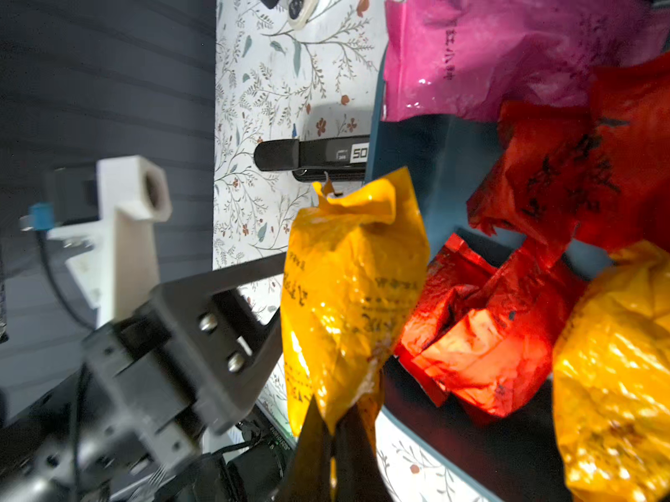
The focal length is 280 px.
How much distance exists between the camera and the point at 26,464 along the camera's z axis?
0.13 metres

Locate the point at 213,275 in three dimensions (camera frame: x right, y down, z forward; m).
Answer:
(-0.058, 0.011, 0.136)

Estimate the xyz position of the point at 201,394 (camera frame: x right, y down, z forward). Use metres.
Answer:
(-0.058, 0.058, 0.123)

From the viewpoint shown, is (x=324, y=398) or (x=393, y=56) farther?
(x=393, y=56)

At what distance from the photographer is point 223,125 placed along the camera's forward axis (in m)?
0.47

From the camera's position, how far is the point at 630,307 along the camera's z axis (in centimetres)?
10.6

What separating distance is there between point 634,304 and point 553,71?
0.10 metres

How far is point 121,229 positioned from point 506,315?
8.00 inches

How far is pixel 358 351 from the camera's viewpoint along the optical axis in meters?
0.07

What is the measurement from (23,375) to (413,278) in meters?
0.64

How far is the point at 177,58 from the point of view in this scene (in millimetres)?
471

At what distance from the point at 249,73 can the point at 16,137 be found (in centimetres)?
32.0

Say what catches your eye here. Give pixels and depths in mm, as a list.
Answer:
- crinkly orange-yellow foil tea bag (351, 295): 72 mm

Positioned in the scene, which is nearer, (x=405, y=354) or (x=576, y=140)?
(x=576, y=140)

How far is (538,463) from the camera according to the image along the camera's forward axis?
153 millimetres

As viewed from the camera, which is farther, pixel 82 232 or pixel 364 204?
pixel 82 232

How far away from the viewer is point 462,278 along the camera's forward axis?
7.09 inches

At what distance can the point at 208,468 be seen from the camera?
1.153 feet
